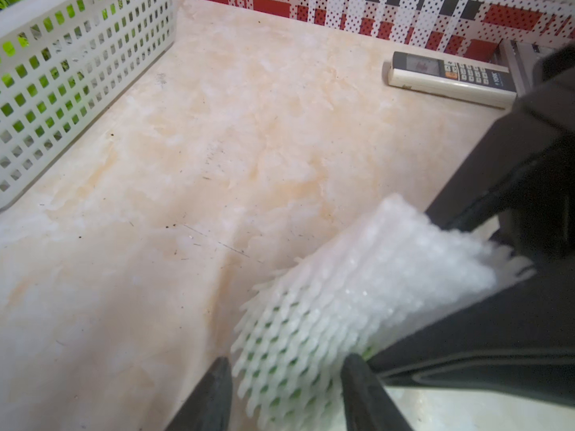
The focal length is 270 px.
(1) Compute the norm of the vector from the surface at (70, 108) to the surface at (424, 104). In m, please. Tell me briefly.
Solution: It's about 0.348 m.
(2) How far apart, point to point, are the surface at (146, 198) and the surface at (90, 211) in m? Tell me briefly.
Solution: Looks like 0.042 m.
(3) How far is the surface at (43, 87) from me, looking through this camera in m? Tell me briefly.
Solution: Close to 0.192 m.
